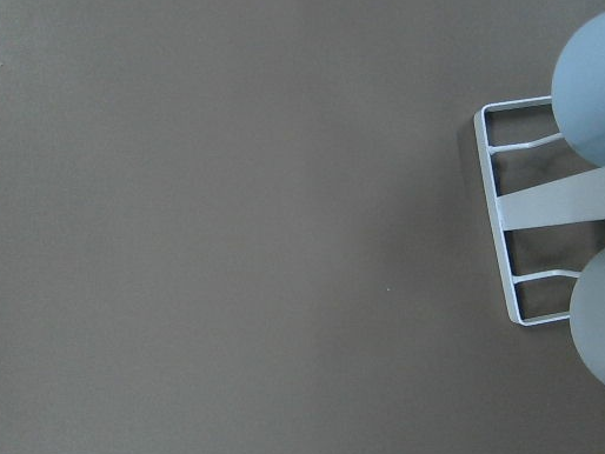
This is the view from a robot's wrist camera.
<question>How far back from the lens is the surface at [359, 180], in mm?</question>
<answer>I'd estimate 331 mm.</answer>
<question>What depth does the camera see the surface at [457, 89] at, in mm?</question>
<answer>The camera is 336 mm from the surface at [457, 89].</answer>
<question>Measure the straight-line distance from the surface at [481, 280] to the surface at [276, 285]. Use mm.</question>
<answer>Approximately 124 mm.</answer>
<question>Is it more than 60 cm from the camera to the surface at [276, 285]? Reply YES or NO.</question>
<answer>NO</answer>
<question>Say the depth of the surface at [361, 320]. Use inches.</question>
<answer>Somewhere near 12.8 in.</answer>
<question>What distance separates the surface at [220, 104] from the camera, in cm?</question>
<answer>Close to 33.2 cm.</answer>
